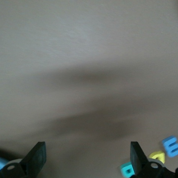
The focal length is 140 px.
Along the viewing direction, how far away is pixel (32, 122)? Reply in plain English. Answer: The camera sees pixel (32, 122) at a depth of 22.9 centimetres.
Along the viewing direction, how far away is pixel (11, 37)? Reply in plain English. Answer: The camera sees pixel (11, 37) at a depth of 20.4 centimetres.
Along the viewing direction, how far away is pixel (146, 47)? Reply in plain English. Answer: The camera sees pixel (146, 47) at a depth of 21.5 centimetres.
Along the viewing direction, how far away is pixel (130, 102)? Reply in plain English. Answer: The camera sees pixel (130, 102) at a depth of 23.1 centimetres.
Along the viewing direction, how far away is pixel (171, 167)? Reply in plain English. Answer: The camera sees pixel (171, 167) at a depth of 26.2 centimetres.
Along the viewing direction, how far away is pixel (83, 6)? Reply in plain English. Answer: The camera sees pixel (83, 6) at a depth of 20.0 centimetres.
